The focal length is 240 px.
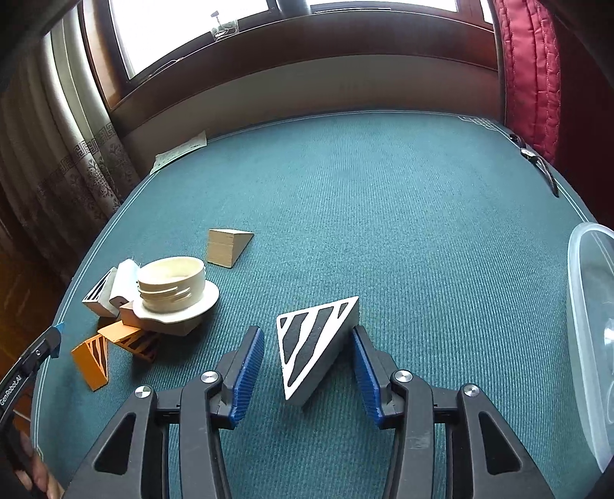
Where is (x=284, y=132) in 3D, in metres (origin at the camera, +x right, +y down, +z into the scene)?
(-0.042, -0.233, 0.353)

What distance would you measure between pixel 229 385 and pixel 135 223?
1.076 ft

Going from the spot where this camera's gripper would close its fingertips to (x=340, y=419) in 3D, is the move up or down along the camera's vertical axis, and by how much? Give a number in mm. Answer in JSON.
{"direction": "down", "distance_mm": 39}

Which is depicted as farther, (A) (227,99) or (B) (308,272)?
(A) (227,99)

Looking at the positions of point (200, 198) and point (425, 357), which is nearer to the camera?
point (425, 357)

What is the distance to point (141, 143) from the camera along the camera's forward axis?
49.6 cm

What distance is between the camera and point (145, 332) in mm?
133

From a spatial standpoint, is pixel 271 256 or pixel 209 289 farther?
pixel 271 256

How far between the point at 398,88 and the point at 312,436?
22.47 inches

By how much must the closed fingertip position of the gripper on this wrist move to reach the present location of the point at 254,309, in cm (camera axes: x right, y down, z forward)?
(-3.7, -1.0, 2.3)

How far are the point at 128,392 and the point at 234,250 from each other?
148mm

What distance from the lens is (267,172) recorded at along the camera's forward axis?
267 millimetres

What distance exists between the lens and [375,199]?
19.7 centimetres

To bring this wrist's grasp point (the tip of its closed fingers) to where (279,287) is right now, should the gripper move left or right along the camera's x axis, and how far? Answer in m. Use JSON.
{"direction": "left", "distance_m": 0.021}

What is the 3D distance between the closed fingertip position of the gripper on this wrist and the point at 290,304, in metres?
0.027

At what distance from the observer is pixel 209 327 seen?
149mm

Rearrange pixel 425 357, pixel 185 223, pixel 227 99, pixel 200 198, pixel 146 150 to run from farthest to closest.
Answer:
pixel 146 150 > pixel 227 99 > pixel 200 198 > pixel 185 223 > pixel 425 357

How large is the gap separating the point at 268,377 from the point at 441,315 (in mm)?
107

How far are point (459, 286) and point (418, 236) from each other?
0.050 metres

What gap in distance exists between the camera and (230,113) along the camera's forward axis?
0.446m

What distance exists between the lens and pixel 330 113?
0.385 meters

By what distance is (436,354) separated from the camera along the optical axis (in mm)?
110

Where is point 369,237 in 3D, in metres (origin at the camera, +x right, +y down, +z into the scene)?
(0.046, -0.023, 0.171)

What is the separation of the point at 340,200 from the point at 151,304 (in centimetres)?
17.2

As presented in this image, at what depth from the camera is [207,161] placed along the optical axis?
34.9 cm

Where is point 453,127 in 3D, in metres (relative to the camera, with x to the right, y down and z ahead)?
(0.242, -0.237, 0.286)

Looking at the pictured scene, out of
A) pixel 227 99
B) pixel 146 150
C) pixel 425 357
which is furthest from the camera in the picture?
pixel 146 150
